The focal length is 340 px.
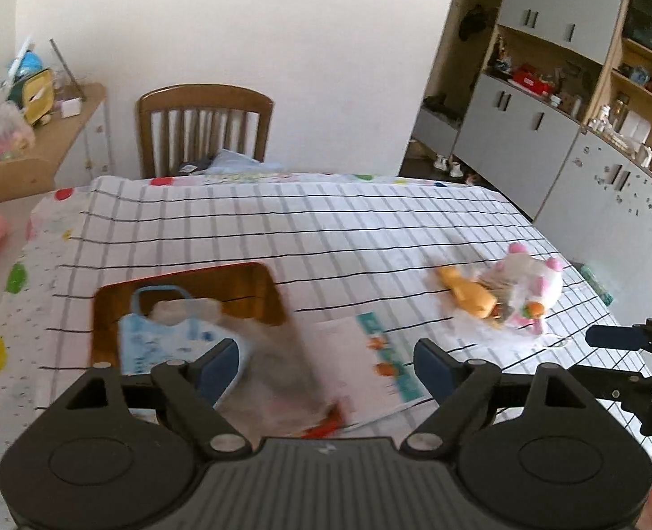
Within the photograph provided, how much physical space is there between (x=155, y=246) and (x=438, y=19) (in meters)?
1.404

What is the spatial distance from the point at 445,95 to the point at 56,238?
10.937 ft

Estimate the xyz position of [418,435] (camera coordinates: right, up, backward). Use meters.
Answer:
(0.019, -0.035, -0.060)

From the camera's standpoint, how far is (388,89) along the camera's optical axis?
4.142ft

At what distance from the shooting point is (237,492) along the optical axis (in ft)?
0.143

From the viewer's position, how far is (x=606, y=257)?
1.574m

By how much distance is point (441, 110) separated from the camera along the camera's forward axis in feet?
9.109

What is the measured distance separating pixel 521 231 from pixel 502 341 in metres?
0.366

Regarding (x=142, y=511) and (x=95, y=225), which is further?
(x=95, y=225)

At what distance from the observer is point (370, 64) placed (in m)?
1.153

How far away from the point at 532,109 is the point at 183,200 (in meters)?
2.437

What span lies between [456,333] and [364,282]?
138 millimetres

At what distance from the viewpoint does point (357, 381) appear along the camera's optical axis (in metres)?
0.301

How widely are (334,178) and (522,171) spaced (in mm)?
2116

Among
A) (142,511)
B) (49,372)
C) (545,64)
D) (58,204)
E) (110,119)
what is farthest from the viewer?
(545,64)

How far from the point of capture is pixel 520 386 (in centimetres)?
8.1

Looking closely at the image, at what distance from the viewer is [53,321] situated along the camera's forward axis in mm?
278

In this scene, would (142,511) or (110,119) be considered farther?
(110,119)

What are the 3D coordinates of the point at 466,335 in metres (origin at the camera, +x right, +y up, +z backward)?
(0.181, -0.091, -0.401)

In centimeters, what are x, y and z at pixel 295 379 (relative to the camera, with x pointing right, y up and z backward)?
(-2.4, -9.1, -25.5)

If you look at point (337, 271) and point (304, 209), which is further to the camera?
point (304, 209)

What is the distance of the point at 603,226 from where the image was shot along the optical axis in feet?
5.150

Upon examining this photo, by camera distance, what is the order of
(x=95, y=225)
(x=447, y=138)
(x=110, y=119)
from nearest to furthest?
1. (x=95, y=225)
2. (x=110, y=119)
3. (x=447, y=138)
